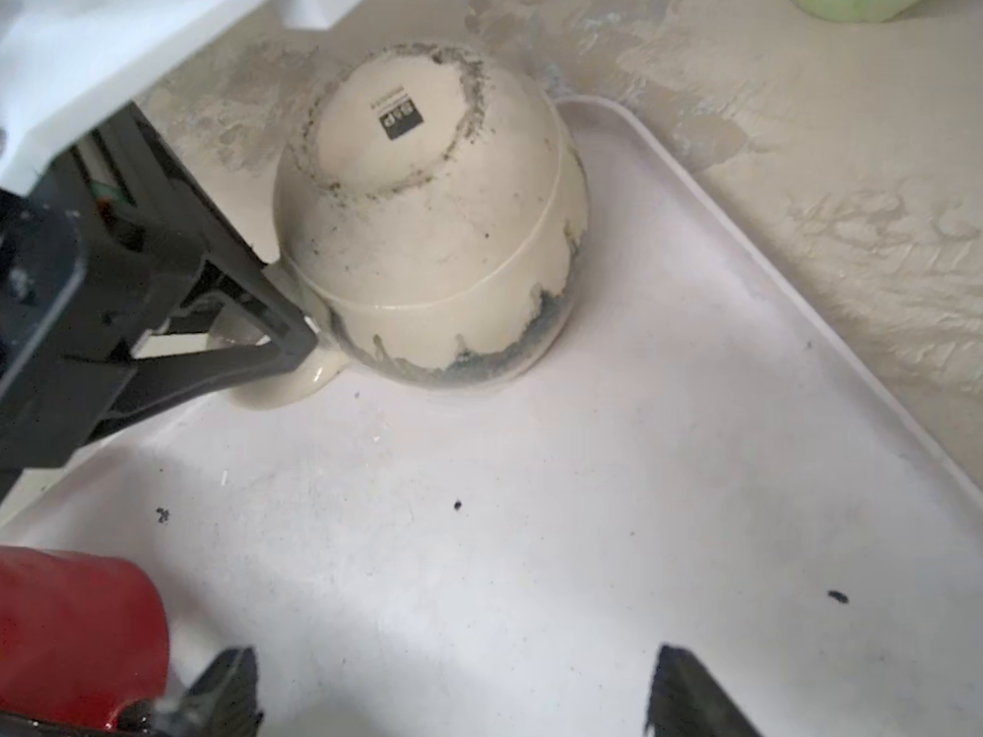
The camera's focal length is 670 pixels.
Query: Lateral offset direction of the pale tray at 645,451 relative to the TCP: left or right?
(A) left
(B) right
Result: (B)
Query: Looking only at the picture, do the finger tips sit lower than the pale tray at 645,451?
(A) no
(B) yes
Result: (B)
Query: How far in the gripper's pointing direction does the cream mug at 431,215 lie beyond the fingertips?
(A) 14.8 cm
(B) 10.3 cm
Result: (B)
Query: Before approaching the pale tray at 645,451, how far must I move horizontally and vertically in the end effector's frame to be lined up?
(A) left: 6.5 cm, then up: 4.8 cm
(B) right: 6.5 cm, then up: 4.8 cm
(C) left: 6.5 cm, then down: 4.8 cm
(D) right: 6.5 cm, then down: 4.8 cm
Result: (D)
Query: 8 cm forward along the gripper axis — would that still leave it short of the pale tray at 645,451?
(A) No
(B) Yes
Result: (B)
